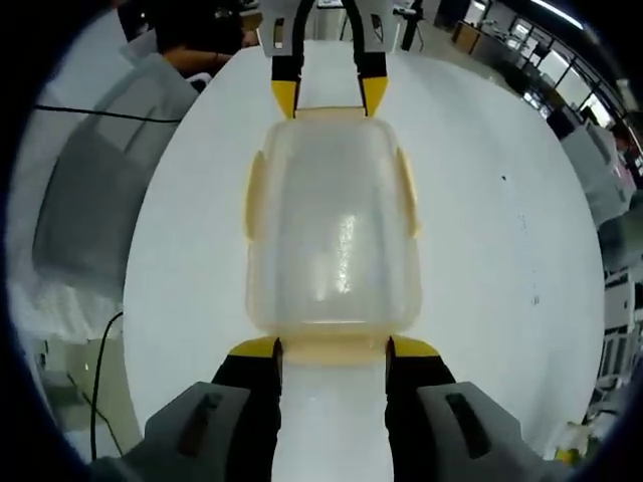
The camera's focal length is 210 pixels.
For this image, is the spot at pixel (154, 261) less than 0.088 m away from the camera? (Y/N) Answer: N
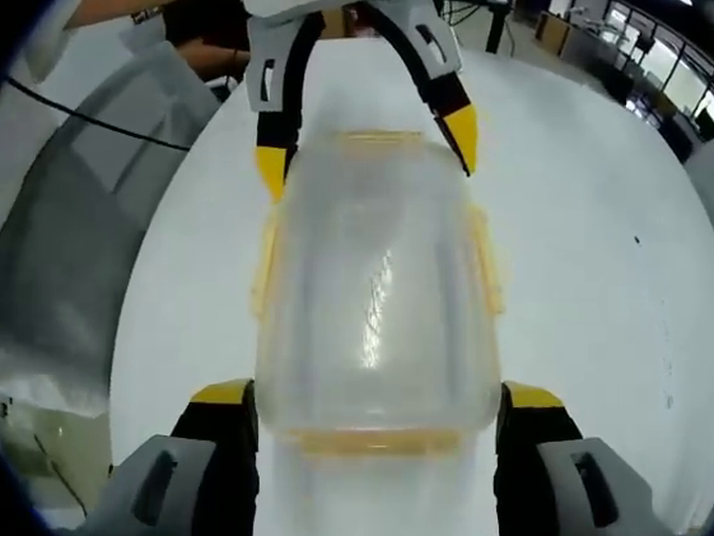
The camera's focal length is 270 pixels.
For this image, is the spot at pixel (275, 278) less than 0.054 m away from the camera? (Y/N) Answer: N
